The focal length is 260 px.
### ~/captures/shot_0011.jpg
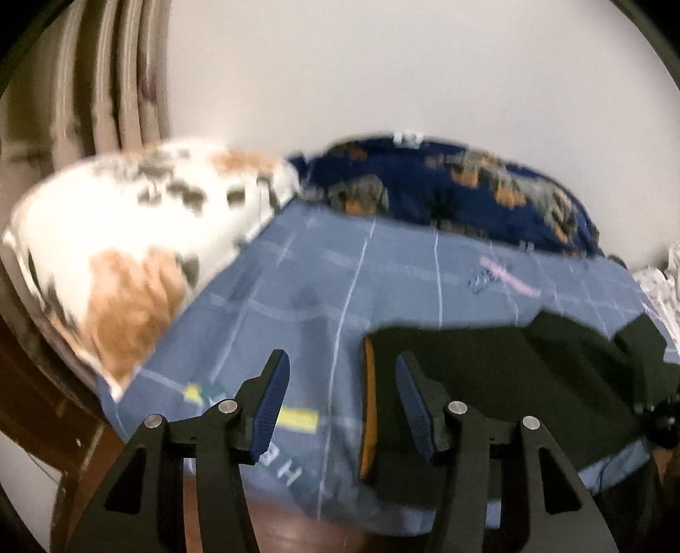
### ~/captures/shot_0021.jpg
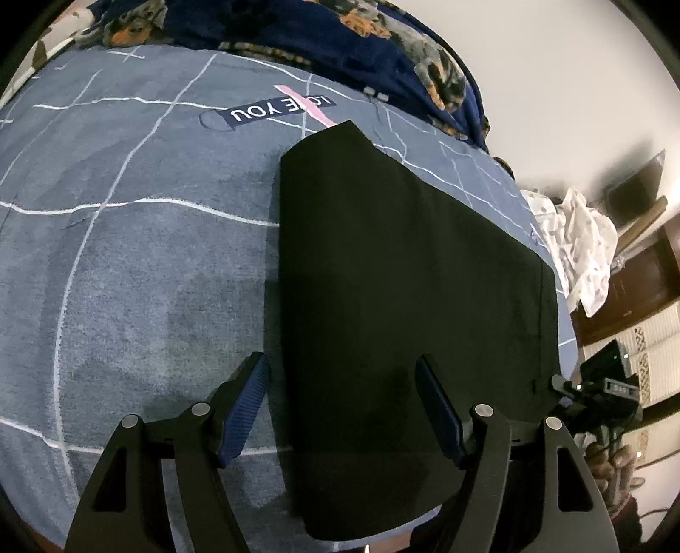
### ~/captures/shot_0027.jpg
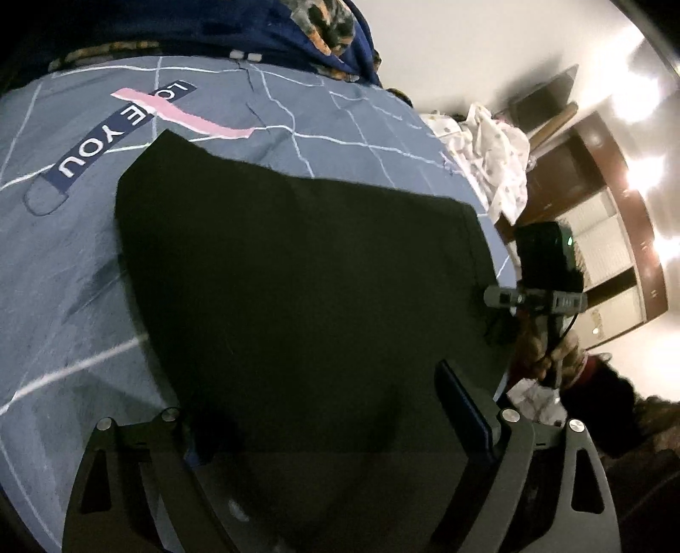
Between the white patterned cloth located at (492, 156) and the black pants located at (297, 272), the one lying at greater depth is the white patterned cloth.
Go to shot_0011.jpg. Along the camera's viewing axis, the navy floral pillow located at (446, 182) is 0.466 metres out.
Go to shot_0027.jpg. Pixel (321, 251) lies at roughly 0.141 metres from the camera.
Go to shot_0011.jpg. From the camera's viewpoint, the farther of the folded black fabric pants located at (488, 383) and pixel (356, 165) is pixel (356, 165).
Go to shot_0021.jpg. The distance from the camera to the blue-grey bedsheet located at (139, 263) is 0.101 metres.
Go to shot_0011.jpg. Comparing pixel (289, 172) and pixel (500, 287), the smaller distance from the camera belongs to pixel (500, 287).
